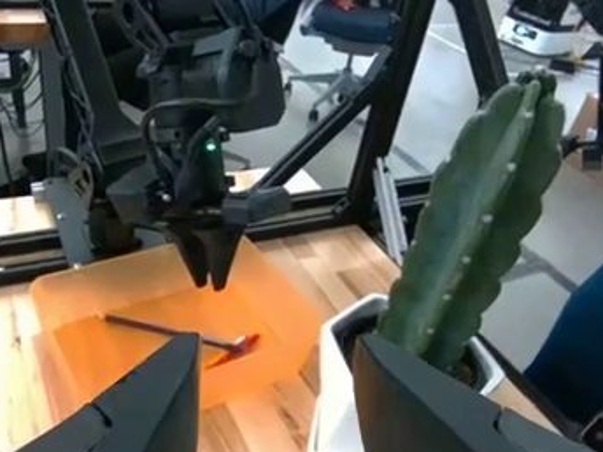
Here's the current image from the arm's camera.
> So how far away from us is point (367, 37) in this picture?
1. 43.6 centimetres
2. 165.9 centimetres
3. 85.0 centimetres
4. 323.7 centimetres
4
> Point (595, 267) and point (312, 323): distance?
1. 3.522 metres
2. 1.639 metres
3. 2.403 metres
3
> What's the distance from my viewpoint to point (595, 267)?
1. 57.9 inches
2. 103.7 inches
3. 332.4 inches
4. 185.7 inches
2
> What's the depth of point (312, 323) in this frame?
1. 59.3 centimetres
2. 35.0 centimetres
1
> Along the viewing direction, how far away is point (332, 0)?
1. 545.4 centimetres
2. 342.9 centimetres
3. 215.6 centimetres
2
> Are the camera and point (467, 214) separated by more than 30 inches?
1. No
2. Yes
1
